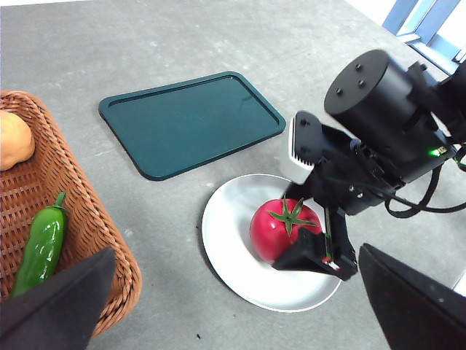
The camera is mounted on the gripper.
Question: How far are you from the dark green tray at pixel 191,120? Measure from the fingertips. Report lengths in millimeters. Roughly is fine. Spell it out.
Answer: four hundred twenty-eight millimetres

